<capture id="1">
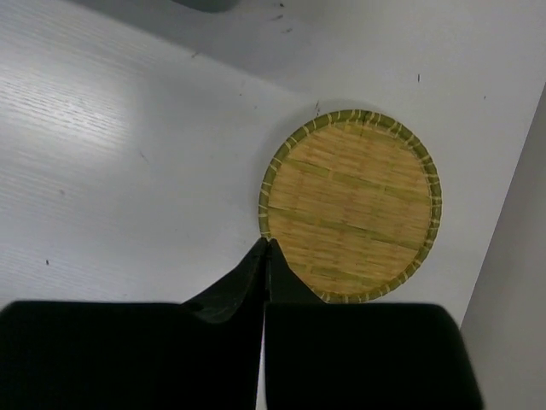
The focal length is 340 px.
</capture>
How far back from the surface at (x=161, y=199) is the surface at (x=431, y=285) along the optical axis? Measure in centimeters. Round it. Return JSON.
{"estimate_cm": 6}
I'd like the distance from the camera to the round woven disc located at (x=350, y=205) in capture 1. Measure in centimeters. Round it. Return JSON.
{"estimate_cm": 32}
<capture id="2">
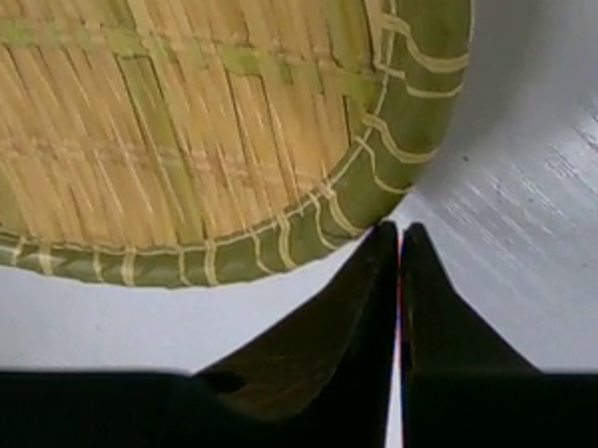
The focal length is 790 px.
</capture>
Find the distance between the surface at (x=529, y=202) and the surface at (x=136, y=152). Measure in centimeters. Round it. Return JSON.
{"estimate_cm": 8}
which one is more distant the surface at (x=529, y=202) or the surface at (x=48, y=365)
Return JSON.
{"estimate": "surface at (x=48, y=365)"}
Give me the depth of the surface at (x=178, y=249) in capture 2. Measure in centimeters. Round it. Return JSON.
{"estimate_cm": 18}
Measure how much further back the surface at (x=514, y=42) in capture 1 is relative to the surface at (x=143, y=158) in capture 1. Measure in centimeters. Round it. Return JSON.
{"estimate_cm": 6}
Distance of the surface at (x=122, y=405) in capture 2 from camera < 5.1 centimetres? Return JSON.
{"estimate": true}
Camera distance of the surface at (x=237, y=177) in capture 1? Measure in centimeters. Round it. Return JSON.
{"estimate_cm": 30}
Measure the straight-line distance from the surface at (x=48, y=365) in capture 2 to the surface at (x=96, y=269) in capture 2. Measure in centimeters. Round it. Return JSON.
{"estimate_cm": 8}
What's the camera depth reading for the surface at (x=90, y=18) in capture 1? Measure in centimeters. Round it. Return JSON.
{"estimate_cm": 27}
